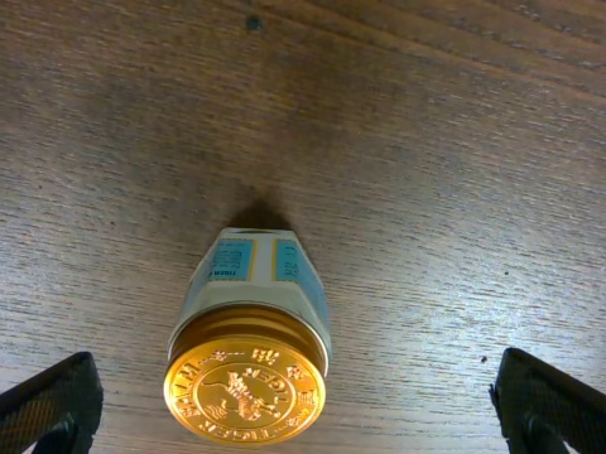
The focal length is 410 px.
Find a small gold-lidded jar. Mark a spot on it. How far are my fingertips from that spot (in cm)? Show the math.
Where the fingertips would meet: pixel (299, 373), depth: about 9.5 cm
Small gold-lidded jar: pixel (251, 341), depth: about 8.7 cm
Ahead = object depth - fingertip depth = 8.7 - 9.5 = -0.8 cm
Right of the fingertips: about -1.0 cm
Down from the fingertips: about -1.0 cm
Straight-line distance = sqrt(ahead^2 + right^2 + down^2) = sqrt((-0.8)^2 + (-1.0)^2 + (-1.0)^2) = 1.6 cm
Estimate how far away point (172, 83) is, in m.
0.108
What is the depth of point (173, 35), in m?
0.103
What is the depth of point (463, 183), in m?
0.125
